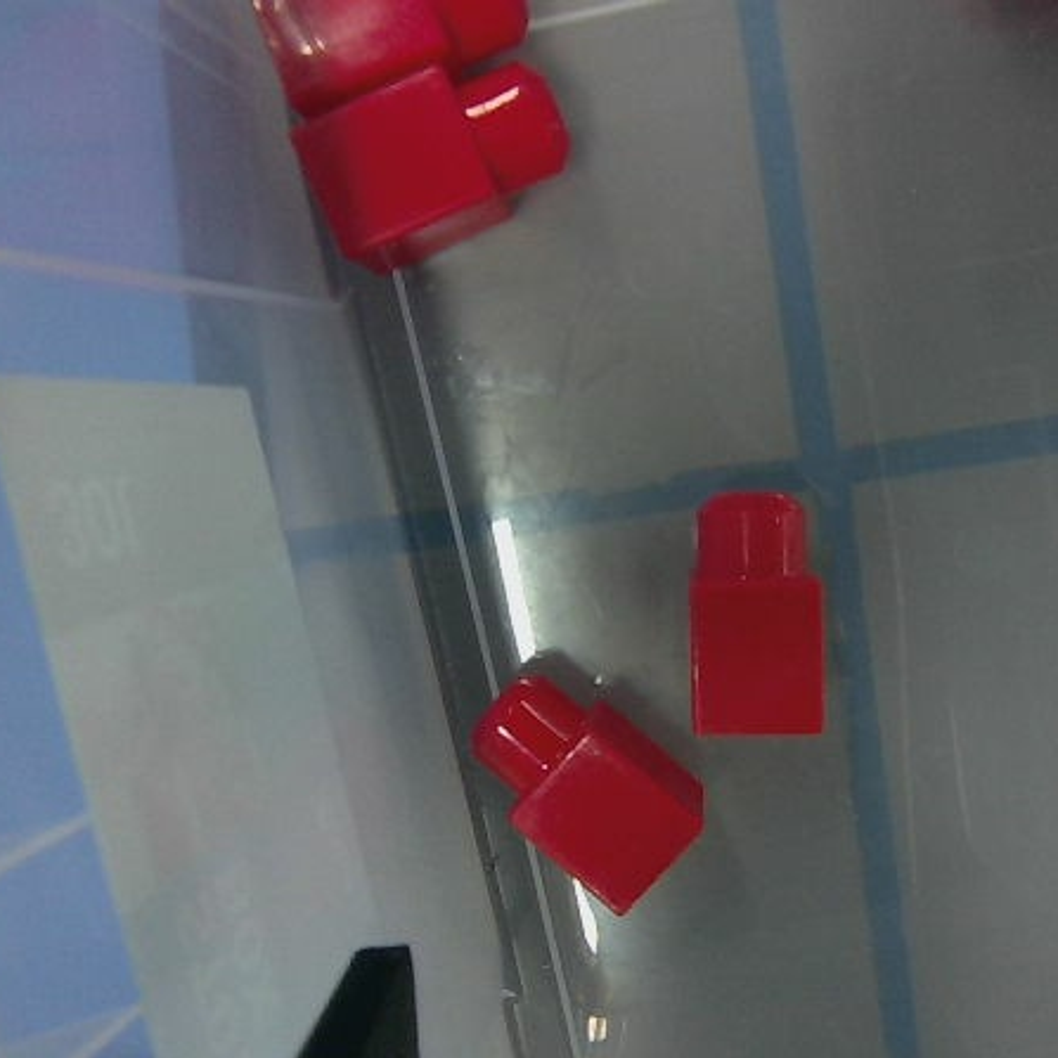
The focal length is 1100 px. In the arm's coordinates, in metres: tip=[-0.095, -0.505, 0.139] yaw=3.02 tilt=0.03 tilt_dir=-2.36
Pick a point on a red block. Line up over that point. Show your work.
Red block: at (607, 803)
Where the gripper would land: (697, 742)
Error right in the picture ≈ -0.022 m
Error up in the picture ≈ -0.006 m
Picture right, in the arm's axes = (cos(yaw), sin(yaw)) = (cos(3.02), sin(3.02)) = (-0.993, 0.121)
Picture up, in the arm's axes = (-sin(yaw), cos(yaw)) = (-0.121, -0.993)
Move = error right × picture right + error up × picture up = -0.022 × (-0.993, 0.121) + (-0.006) × (-0.121, -0.993) = (0.023, 0.003) m
New position = tip + move = (-0.095, -0.505) + (0.023, 0.003) = (-0.072, -0.502) m
Length of the move = √(0.023² + 0.003²) = 0.023 m
Lined up before moving (within 0.02 m)? 0.023 ≥ 0.02, so no
